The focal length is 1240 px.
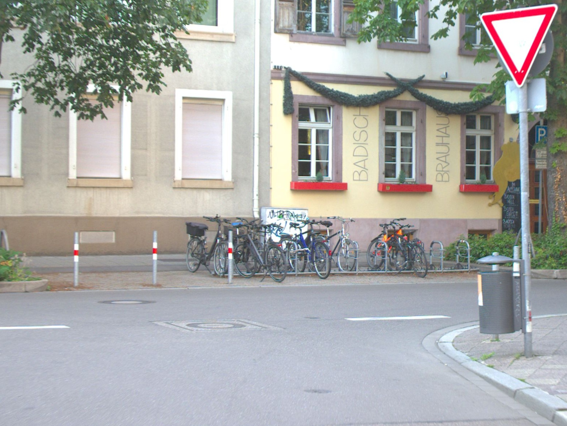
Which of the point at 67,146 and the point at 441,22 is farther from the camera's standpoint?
the point at 441,22

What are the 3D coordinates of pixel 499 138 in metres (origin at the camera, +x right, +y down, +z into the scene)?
(5.81, -1.98, 33.44)

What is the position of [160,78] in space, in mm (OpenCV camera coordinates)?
(-2297, -2479, 23165)

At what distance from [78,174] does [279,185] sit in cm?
499

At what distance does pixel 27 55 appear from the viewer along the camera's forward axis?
27212 millimetres

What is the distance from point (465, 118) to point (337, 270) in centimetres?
858

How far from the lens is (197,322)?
1555 centimetres

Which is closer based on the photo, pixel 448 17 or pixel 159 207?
pixel 159 207

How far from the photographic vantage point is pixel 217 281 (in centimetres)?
2320

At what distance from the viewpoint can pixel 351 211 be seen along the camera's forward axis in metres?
30.8

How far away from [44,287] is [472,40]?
1239cm

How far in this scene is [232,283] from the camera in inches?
904

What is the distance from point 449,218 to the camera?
32.1 metres

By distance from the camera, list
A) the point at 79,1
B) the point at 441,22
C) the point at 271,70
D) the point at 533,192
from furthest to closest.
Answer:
the point at 533,192 > the point at 441,22 > the point at 271,70 > the point at 79,1

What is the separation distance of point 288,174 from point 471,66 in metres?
6.00

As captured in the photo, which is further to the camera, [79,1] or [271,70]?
[271,70]

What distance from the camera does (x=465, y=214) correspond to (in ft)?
106

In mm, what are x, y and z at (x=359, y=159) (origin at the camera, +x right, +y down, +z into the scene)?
(1878, -1319, 30861)

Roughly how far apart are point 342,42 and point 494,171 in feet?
19.4

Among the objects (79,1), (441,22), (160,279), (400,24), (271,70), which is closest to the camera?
(79,1)

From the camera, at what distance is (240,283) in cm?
2280

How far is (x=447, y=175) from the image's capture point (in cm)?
3196

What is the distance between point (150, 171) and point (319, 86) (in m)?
4.80
